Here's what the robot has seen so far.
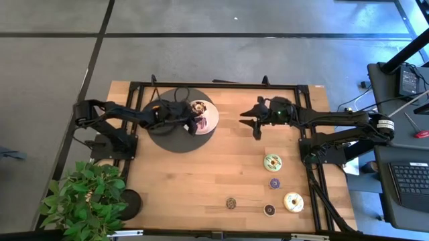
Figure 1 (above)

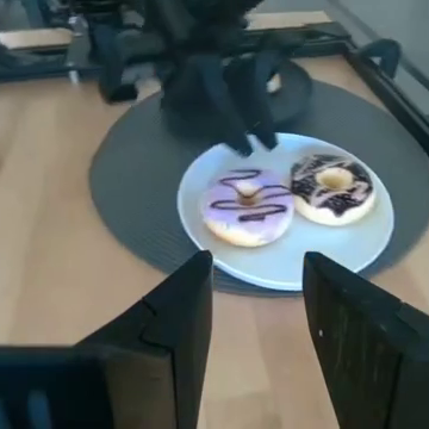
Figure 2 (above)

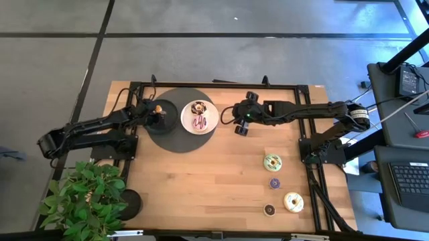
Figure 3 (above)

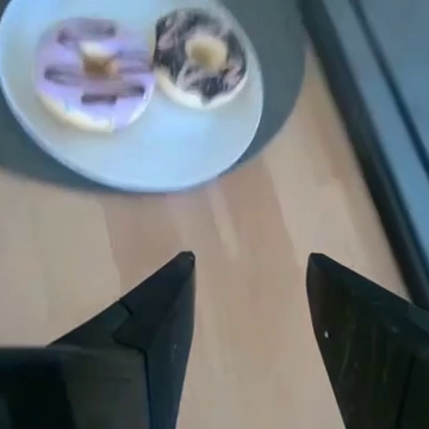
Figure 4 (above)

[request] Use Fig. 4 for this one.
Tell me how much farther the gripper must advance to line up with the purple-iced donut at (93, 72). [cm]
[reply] 18.4 centimeters
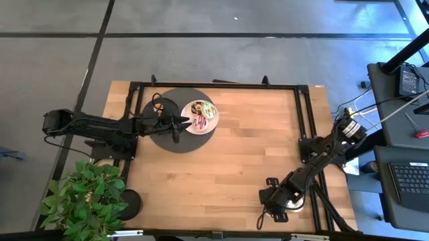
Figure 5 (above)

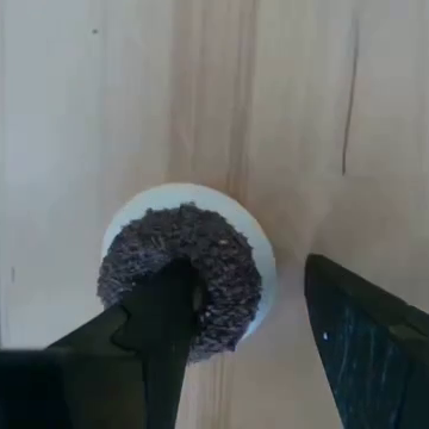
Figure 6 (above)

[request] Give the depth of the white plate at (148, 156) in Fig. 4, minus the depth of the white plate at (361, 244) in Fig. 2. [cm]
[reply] -4.4 centimeters
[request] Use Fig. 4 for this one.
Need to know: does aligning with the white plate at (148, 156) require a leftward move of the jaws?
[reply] yes
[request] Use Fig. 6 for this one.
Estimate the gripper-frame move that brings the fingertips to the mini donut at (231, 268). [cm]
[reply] left 0.8 centimeters / up 0.7 centimeters / back 0.7 centimeters
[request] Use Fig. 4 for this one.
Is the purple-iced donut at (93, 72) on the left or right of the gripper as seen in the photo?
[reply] left
